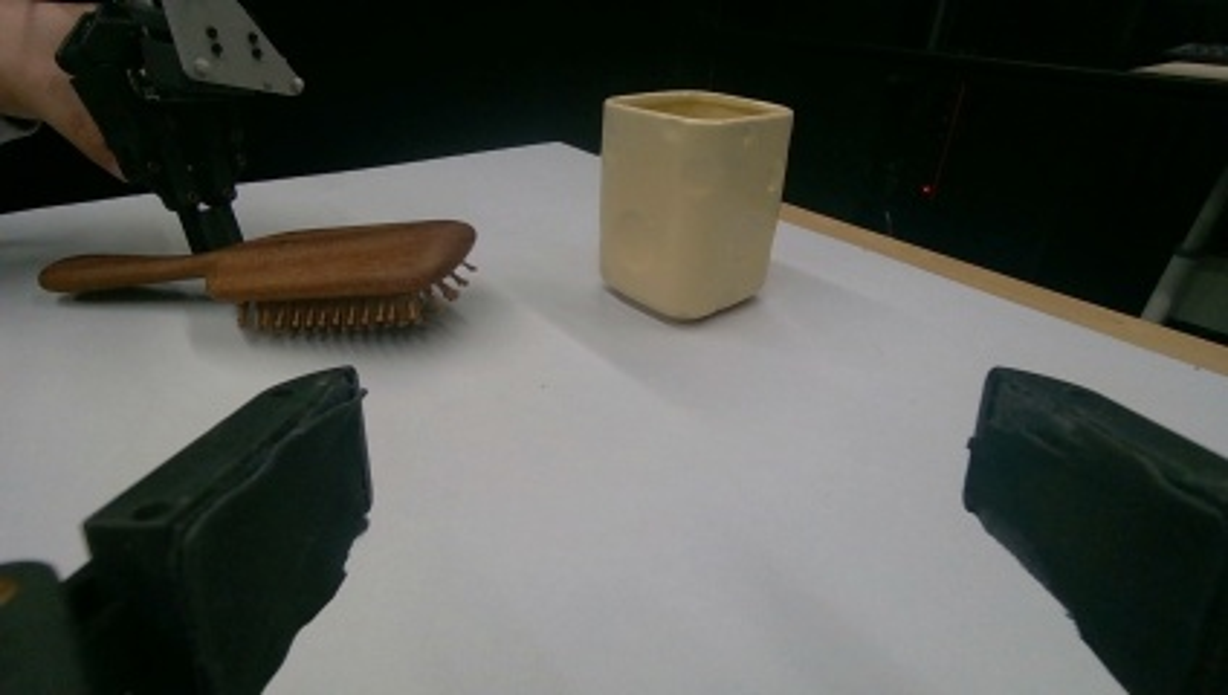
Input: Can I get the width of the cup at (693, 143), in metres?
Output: Approximately 0.098 m.
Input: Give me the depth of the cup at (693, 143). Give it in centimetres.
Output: Roughly 30.0 cm.
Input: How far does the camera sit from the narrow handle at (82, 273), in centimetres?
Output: That's 34.1 cm.
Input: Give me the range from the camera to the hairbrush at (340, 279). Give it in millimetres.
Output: It's roughly 302 mm from the lens.
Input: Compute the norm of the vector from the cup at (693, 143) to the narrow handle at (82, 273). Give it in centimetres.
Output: Around 33.6 cm.
